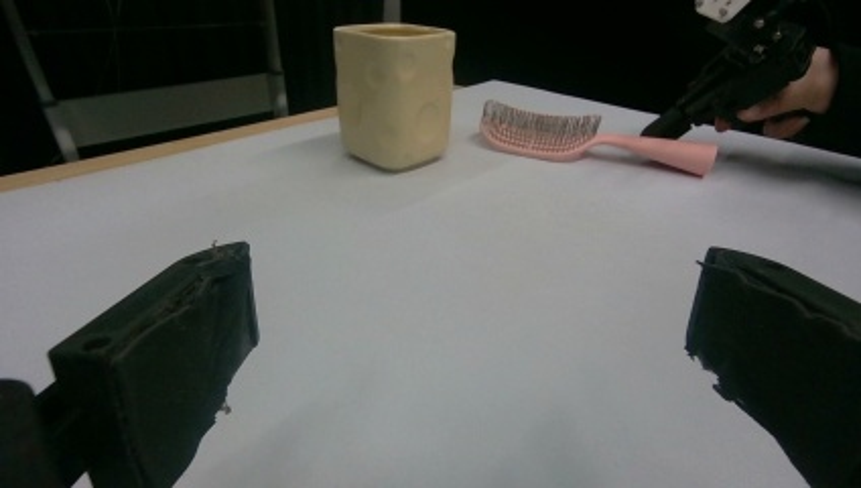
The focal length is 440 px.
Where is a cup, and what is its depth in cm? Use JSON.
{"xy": [392, 55], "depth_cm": 33.1}
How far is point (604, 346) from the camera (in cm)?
21.8
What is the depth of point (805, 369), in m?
0.067
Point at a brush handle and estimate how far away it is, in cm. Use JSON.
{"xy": [685, 155], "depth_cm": 40.6}
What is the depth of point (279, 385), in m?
0.190
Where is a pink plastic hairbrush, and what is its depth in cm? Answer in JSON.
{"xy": [551, 137], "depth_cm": 44.6}
